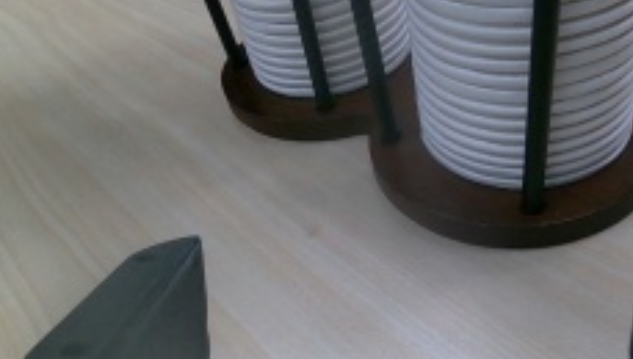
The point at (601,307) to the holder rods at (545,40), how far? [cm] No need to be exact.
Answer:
About 8 centimeters apart.
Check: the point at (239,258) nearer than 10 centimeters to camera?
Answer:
No.
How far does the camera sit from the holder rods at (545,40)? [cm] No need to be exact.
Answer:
It's roughly 15 centimeters from the lens.
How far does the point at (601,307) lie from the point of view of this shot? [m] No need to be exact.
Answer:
Somewhere near 0.17 meters.
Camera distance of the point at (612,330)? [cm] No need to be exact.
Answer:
The depth is 16 centimeters.
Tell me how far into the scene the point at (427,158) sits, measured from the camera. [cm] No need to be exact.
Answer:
Looks like 21 centimeters.
